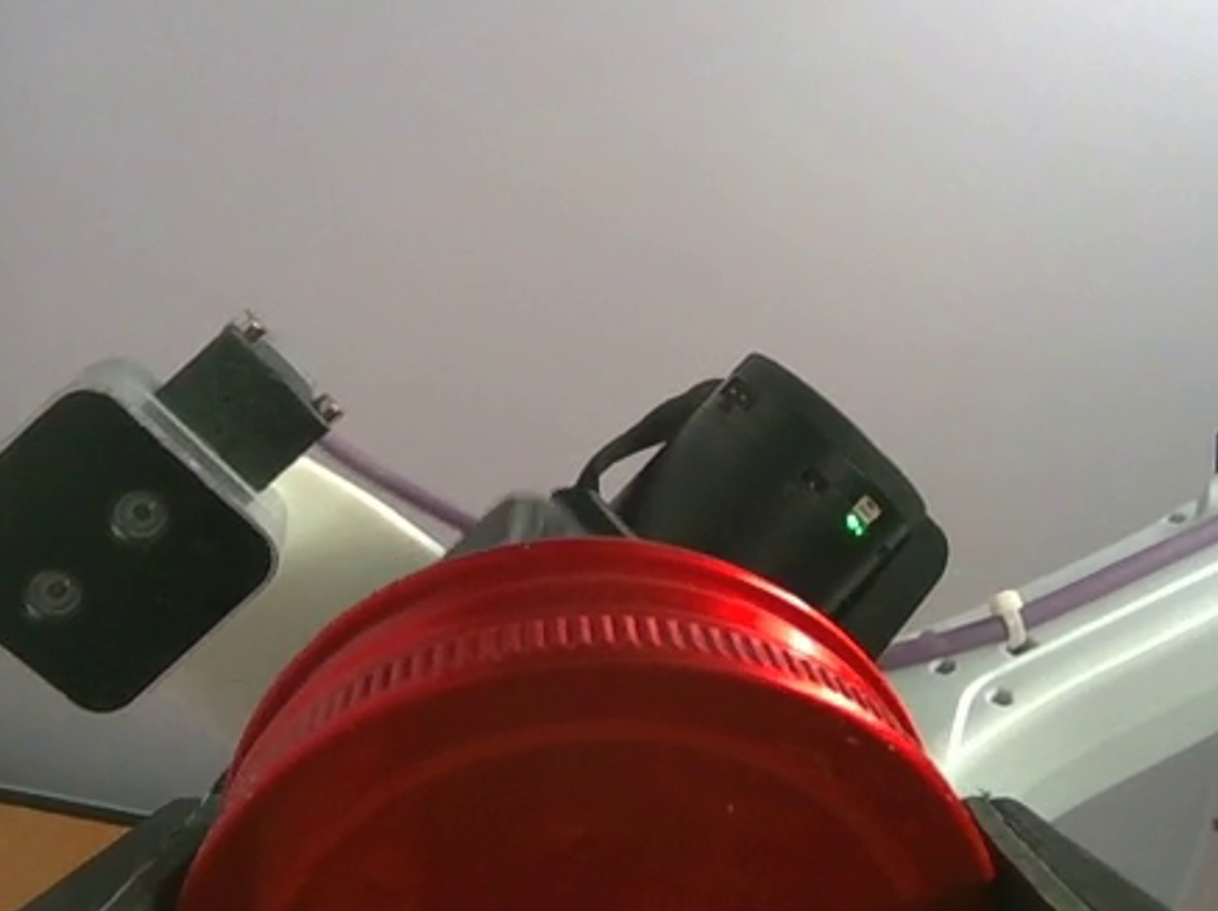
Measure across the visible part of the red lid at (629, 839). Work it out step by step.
Actual size ≈ 5.6 cm
Endpoints: (207, 839), (979, 839)
Apparent size = 979 − 207 = 772 px
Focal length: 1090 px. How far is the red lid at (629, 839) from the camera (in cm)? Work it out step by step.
Distance = focal length × actual size / apparent size = 1090 × 5.6 / 772 = 7.9 cm
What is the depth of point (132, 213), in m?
0.68
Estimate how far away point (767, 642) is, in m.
0.08
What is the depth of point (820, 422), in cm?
23.5
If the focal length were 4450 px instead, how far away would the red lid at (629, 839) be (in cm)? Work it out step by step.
Distance = focal length × actual size / apparent size = 4450 × 5.6 / 772 = 32.3 cm
